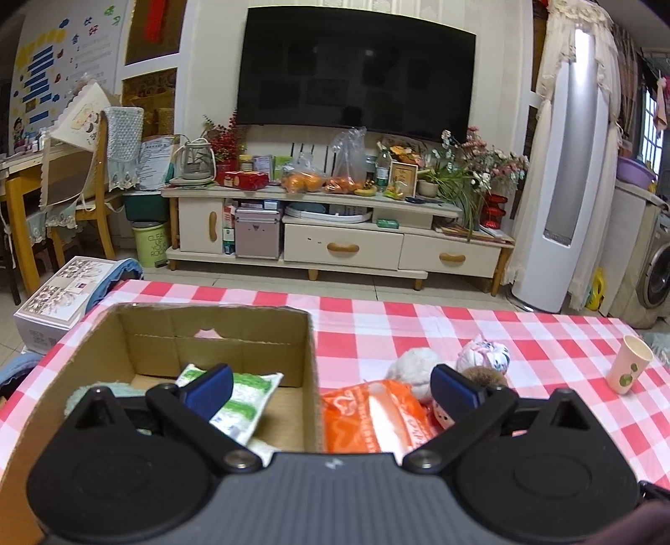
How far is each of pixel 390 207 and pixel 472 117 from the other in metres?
0.709

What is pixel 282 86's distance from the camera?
120.8 cm

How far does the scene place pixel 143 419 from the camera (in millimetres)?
81

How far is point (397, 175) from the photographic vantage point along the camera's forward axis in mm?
1307

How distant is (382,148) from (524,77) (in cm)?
94.0

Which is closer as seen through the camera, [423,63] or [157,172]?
[423,63]

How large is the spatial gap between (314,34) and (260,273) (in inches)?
46.72

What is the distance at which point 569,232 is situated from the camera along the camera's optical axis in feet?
3.737

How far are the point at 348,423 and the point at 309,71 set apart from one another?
1476 millimetres

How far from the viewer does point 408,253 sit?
1332 mm

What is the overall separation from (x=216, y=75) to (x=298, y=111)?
1.622 ft

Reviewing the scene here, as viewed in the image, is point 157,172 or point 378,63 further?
point 157,172

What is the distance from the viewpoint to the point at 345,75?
3.874 ft

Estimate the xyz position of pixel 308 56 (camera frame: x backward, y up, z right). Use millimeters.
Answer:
(-1135, 1089, -113)

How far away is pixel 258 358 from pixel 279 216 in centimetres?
104.3

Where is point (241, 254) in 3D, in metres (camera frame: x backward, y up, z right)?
(-1.324, 0.173, -0.403)

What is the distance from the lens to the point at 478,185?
128.3cm

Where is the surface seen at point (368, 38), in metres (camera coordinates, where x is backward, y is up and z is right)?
(-1.085, 1.177, 0.163)

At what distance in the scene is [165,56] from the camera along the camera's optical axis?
1.118 meters

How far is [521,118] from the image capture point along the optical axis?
1.247m
